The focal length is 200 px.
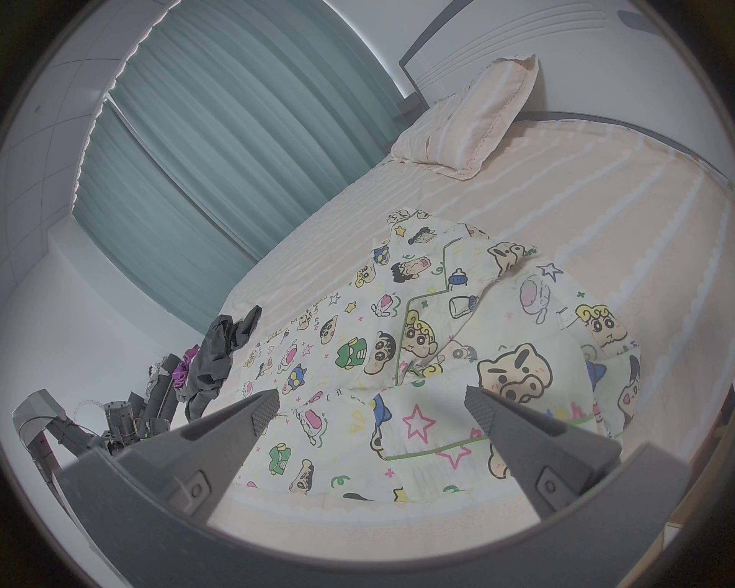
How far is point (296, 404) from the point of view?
264 millimetres

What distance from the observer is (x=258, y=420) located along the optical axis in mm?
69

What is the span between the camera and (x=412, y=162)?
0.644 m

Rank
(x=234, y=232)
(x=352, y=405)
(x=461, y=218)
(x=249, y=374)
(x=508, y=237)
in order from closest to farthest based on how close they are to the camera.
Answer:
1. (x=352, y=405)
2. (x=508, y=237)
3. (x=461, y=218)
4. (x=249, y=374)
5. (x=234, y=232)

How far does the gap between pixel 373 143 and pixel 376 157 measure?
108 millimetres

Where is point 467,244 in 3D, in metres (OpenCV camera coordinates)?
(0.111, -0.055, 0.205)

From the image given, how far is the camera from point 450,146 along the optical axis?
0.397 m

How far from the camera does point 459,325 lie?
0.196 m

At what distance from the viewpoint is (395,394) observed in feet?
0.514

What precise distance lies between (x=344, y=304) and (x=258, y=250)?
5.363 ft

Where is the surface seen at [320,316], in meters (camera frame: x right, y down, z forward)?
(-0.090, 0.043, 0.370)

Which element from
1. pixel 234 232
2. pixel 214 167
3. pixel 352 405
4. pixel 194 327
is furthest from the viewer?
pixel 194 327

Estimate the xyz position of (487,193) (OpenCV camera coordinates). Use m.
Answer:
(0.216, -0.181, 0.300)

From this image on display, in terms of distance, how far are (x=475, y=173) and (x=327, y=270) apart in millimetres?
413

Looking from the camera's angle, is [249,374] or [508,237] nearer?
[508,237]

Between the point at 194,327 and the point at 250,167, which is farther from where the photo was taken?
the point at 194,327

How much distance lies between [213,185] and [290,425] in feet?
5.986

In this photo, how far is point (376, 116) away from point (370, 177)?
764 millimetres

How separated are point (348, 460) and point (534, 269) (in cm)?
26.8

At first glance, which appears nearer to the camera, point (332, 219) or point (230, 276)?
point (332, 219)

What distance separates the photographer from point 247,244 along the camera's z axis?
5.150 ft

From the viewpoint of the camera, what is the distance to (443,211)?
1.132 ft

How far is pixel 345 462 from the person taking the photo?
0.156m
